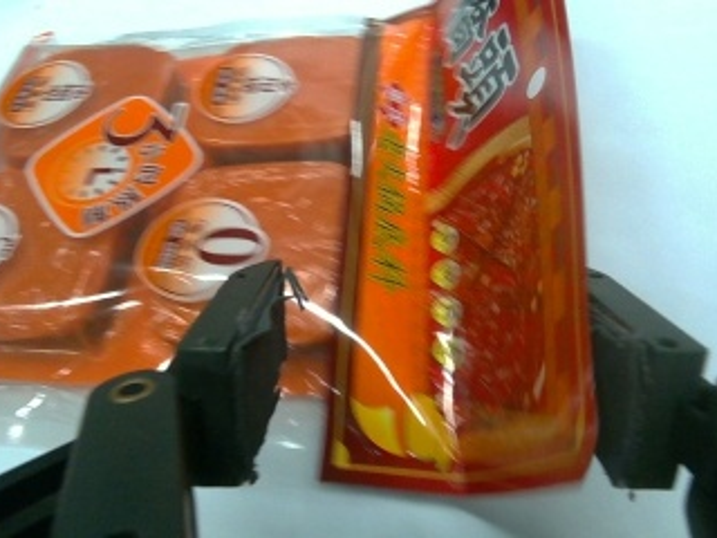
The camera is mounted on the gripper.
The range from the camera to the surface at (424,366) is 12.6 cm.
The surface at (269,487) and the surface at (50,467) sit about 7.4 cm from each other.
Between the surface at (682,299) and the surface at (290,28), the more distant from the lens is the surface at (290,28).
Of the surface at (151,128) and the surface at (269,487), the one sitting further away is the surface at (151,128).
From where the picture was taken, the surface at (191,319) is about 13.4 cm away.
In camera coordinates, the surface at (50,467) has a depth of 6.6 cm.
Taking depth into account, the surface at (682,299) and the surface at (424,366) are 8.9 cm apart.
